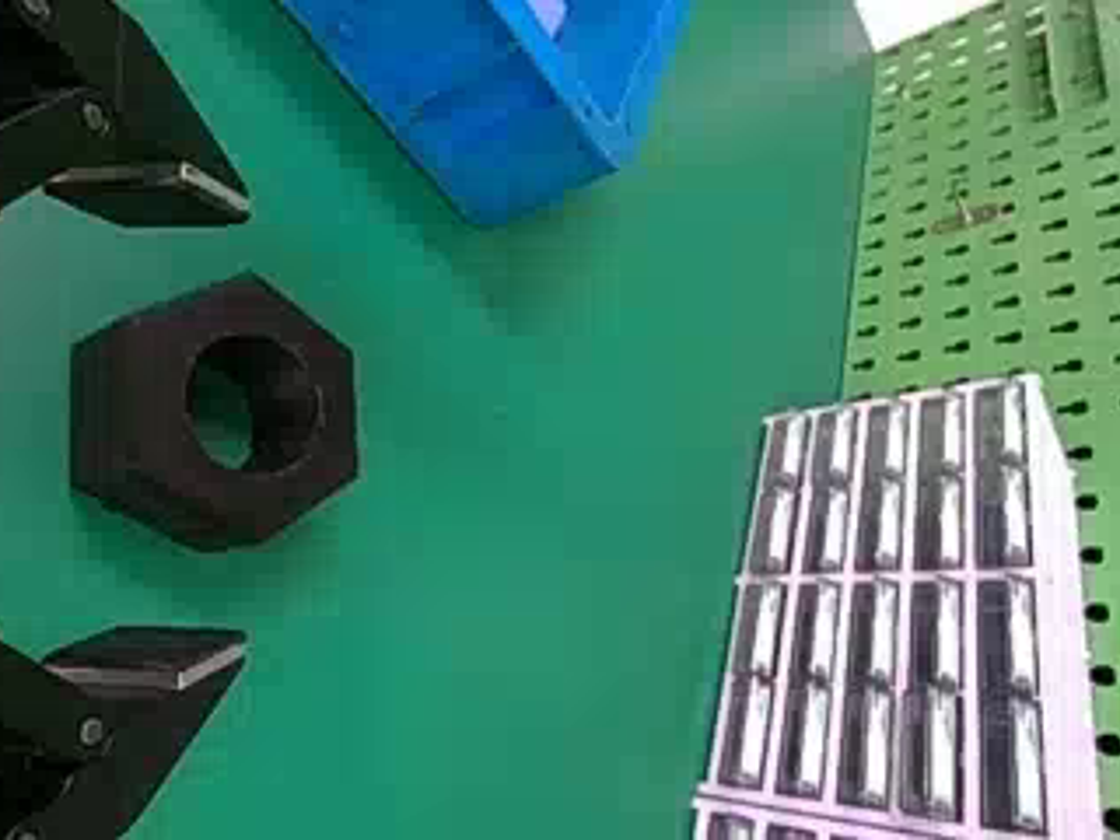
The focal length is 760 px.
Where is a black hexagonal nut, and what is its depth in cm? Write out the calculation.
Position in the image: (229, 330)
Edge pixels: (213, 285), (213, 547)
Size in the image = 547 − 285 = 262 px
True size ≈ 9.1 cm
Depth = focal length × true size ÷ size in the image = 760 × 9.1 ÷ 262 = 26.4 cm
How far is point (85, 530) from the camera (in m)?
0.256
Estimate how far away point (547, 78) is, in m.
0.333
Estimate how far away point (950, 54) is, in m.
1.115
